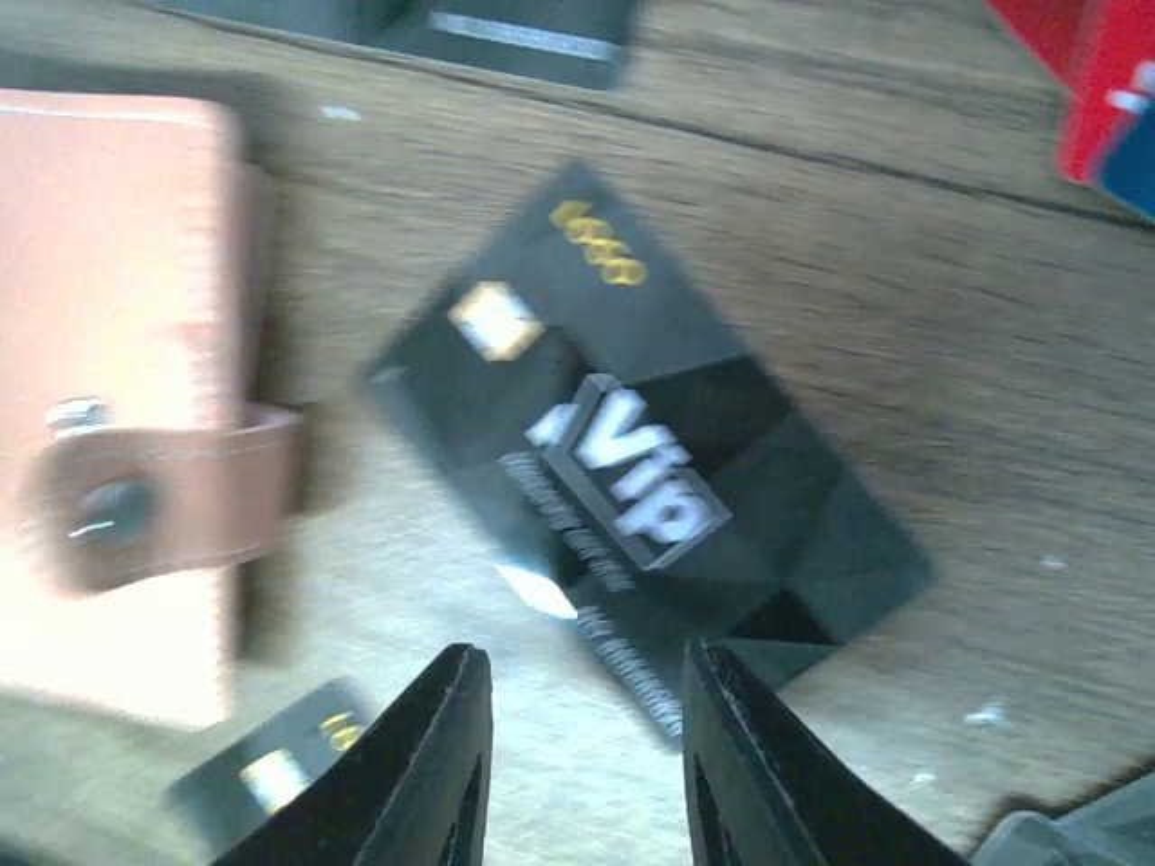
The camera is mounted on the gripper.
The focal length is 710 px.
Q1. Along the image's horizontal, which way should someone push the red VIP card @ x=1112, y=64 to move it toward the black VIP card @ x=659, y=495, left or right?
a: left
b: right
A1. a

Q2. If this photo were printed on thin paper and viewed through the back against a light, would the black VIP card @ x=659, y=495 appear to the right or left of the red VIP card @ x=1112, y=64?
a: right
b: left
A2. a

